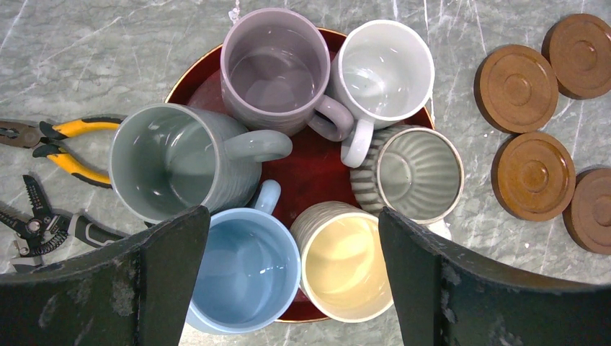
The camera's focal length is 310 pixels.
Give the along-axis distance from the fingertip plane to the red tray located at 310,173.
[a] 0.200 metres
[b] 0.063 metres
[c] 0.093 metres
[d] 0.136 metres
[d]
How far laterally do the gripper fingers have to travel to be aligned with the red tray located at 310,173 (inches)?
right 0.5 inches
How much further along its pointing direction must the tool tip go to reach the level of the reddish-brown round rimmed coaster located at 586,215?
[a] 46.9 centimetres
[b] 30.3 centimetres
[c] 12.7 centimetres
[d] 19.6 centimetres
[c]
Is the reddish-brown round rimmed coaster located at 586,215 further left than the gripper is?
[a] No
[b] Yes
[a]
